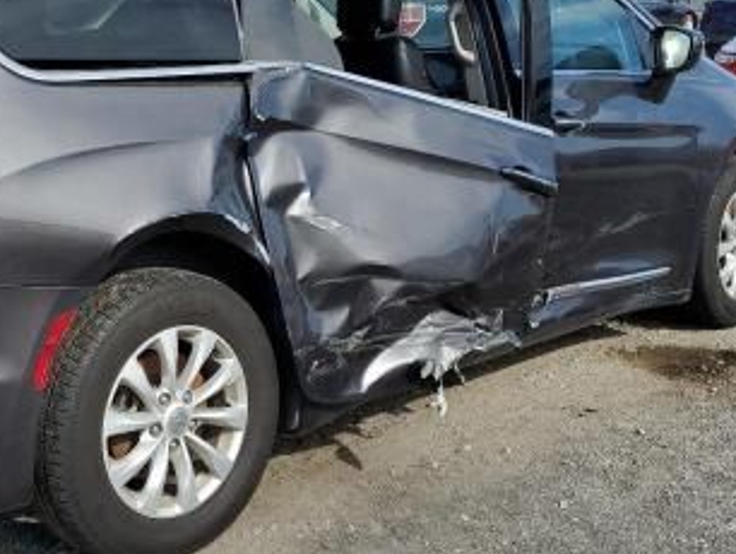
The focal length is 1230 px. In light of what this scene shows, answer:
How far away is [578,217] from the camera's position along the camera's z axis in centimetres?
463

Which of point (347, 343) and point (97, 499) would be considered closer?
point (97, 499)

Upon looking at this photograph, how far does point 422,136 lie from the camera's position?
3870 mm

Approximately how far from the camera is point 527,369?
516 cm

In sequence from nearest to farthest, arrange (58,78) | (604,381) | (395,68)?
(58,78) → (395,68) → (604,381)

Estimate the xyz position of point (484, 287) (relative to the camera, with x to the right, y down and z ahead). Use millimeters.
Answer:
(382, 34, 4177)

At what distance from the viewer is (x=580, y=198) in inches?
182

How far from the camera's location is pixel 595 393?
193 inches

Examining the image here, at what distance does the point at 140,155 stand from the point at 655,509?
75.3 inches

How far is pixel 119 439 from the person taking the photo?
323cm

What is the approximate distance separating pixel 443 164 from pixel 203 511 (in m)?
1.34

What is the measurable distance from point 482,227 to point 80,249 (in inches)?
62.7

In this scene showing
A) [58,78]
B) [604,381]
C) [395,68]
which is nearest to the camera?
[58,78]

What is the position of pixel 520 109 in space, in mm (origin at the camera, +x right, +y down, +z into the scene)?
(532, -591, 4409)

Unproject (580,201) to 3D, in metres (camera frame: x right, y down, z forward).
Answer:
(0.77, -0.28, 4.63)

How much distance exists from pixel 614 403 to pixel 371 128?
169 cm

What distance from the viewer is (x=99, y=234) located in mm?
2942

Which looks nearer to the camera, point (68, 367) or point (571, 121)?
point (68, 367)

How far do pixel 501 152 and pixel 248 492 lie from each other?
145 centimetres

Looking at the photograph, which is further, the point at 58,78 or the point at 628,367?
the point at 628,367

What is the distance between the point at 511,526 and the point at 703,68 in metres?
2.67

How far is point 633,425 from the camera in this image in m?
4.57

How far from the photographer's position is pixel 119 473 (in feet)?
10.4
